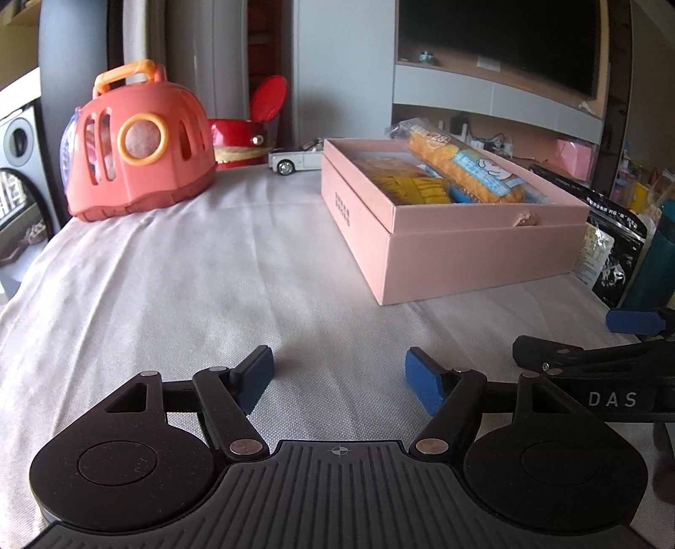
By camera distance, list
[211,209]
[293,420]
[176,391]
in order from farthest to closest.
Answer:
1. [211,209]
2. [293,420]
3. [176,391]

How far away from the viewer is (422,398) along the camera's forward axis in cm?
11.8

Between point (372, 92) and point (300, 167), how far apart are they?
1113 mm

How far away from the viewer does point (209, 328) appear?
7.15 inches

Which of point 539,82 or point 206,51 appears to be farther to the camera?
point 539,82

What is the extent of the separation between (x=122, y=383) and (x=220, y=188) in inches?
10.94

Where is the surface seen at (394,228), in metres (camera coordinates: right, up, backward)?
(0.031, 0.028, -0.171)

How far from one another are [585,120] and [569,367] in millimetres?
2465

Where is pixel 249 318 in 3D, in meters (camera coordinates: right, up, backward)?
(-0.055, -0.024, -0.190)

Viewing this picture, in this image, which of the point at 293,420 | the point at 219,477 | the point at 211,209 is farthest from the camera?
the point at 211,209

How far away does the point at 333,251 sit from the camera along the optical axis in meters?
0.26

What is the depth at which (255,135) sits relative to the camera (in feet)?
2.97

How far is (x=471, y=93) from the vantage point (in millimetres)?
1336

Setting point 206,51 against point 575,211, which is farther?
point 206,51

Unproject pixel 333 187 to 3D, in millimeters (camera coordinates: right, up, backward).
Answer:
(-4, 85, -285)

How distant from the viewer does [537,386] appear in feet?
0.27

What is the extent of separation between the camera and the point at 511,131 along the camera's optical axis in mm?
1777

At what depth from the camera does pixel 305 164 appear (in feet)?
1.36

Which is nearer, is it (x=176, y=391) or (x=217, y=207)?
(x=176, y=391)

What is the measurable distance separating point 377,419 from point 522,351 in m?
0.09

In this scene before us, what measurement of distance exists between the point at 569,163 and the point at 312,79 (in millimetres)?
1935

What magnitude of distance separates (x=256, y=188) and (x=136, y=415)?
1.099 feet

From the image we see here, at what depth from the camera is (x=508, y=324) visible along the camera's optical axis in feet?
0.61
